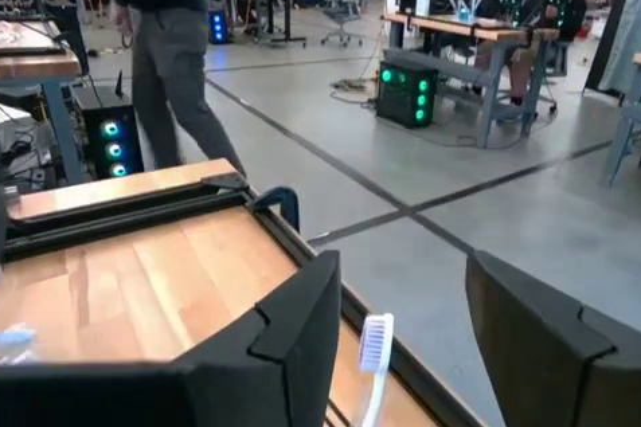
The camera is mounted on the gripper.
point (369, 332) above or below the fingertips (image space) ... Below.
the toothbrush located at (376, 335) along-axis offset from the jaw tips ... 9.8 cm.
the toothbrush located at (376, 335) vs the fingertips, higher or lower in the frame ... Lower.
